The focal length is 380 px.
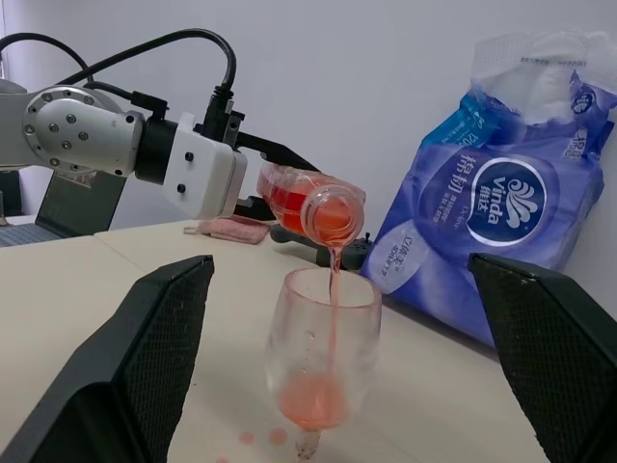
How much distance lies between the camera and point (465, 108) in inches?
25.92

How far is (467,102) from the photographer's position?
2.148ft

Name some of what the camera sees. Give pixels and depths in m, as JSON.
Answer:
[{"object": "drink", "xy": [334, 276], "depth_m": 0.254}, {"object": "bottle", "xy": [310, 204], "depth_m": 0.257}]

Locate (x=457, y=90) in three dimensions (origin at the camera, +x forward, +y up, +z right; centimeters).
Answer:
(67.6, 25.1, 27.3)

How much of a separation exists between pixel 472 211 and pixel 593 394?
1.775 ft

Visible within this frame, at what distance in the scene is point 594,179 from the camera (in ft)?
1.621

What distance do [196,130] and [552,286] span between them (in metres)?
0.237

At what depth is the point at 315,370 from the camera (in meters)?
0.233

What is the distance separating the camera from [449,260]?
0.554 metres

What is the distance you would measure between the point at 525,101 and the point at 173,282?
2.282 feet

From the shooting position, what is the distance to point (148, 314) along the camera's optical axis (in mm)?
68

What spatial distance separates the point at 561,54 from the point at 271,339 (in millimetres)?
620

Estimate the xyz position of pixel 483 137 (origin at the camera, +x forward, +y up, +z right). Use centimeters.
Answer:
(63.6, 15.6, 30.1)

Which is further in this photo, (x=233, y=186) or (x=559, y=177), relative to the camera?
(x=559, y=177)

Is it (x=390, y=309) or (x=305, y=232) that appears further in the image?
(x=390, y=309)

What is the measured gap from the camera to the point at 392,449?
13.52 inches

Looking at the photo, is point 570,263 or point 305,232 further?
point 570,263

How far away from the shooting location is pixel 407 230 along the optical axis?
0.610m
